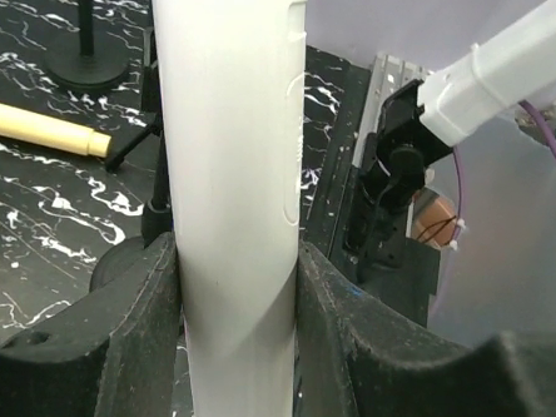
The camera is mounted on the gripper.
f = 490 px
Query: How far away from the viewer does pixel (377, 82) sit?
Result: 76.2 centimeters
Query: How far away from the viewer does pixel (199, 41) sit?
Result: 9.7 centimeters
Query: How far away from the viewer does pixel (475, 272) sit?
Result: 59.7 centimeters
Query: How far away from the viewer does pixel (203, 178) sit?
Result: 11.1 centimeters
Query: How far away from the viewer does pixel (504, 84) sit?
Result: 44.2 centimeters
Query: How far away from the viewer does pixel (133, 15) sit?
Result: 70.3 centimeters
